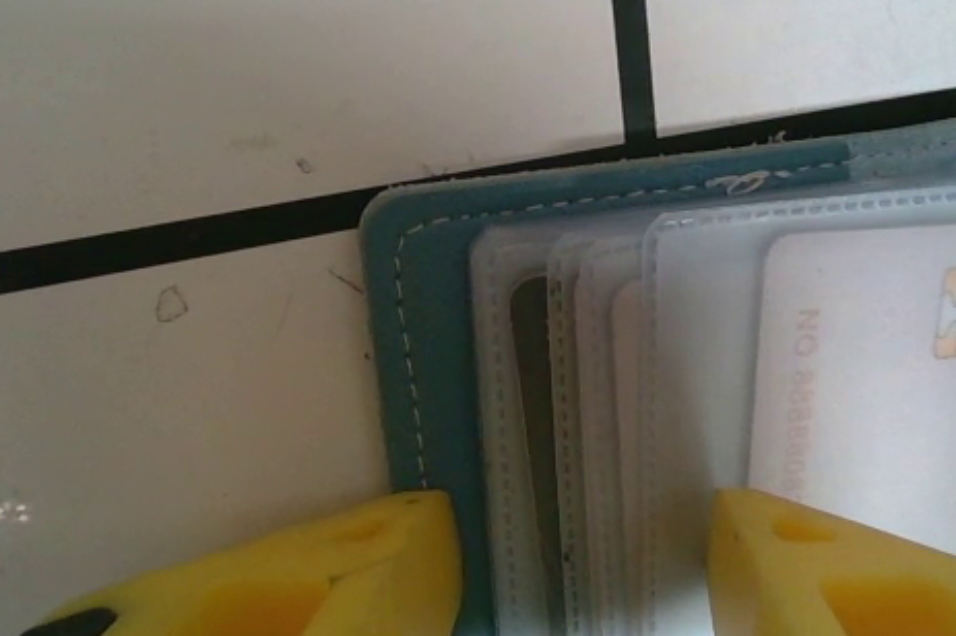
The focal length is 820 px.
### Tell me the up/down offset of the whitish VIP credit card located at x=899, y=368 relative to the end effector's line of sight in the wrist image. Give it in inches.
up by 0.6

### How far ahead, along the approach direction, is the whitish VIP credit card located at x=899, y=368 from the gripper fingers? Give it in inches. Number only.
0.4

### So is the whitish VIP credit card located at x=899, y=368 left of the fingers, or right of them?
right

